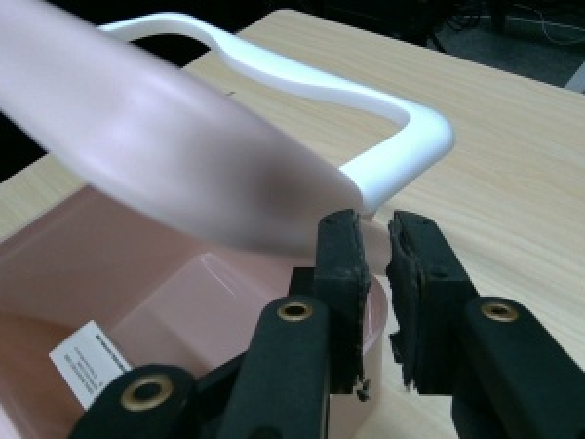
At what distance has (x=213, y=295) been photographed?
0.368 metres

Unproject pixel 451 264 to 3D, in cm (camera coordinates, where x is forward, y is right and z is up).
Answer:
(7.7, 3.0, -0.8)

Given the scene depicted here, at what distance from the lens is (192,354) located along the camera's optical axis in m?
0.338

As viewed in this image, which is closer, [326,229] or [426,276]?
[426,276]

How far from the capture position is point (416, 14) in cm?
158.2

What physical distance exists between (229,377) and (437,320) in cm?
3.7

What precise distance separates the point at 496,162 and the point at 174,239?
1.041 feet

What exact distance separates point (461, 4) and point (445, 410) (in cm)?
201.4

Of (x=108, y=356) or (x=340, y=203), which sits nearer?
(x=340, y=203)

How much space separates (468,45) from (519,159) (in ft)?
4.874

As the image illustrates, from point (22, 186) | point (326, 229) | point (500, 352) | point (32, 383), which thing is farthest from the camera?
point (22, 186)

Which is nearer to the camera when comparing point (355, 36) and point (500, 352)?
point (500, 352)

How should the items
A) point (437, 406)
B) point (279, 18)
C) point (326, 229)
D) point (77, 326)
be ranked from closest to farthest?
point (326, 229) → point (437, 406) → point (77, 326) → point (279, 18)

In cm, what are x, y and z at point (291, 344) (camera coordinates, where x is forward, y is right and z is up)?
(6.2, 0.0, -1.8)

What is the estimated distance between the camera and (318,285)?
0.246 feet

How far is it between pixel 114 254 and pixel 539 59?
172.9 centimetres

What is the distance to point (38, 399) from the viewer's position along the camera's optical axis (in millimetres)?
231

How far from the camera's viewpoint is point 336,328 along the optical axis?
7.6 cm

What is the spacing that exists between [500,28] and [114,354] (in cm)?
167.1

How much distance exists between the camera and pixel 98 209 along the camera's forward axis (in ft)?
0.999

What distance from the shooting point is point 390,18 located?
151.8 cm

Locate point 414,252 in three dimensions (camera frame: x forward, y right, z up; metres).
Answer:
(0.084, 0.025, -0.007)

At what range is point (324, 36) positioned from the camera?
618 millimetres
